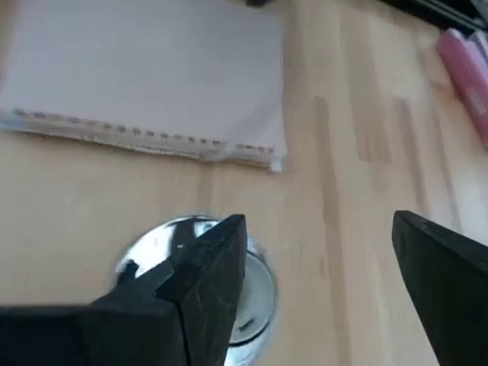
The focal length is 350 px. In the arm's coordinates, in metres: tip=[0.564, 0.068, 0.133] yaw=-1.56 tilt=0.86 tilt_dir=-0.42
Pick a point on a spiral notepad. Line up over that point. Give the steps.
Spiral notepad: at (142, 72)
Going straight down, the gripper lands at: (208, 276)
Error right in the image ≈ -0.063 m
Error up in the image ≈ 0.136 m
Image right, in the arm's axes = (cos(yaw), sin(yaw)) = (cos(-1.56), sin(-1.56)) = (0.011, -1.000)
Image up, in the arm's axes = (-sin(yaw), cos(yaw)) = (1.000, 0.011)
Move = error right × image right + error up × image up = -0.063 × (0.011, -1.000) + 0.136 × (1.000, 0.011) = (0.135, 0.064) m
New position = tip + move = (0.564, 0.068) + (0.135, 0.064) = (0.699, 0.132) m
Length of the move = √(0.135² + 0.064²) = 0.149 m
Lined up before moving (within 0.02 m)? 0.149 ≥ 0.02, so no
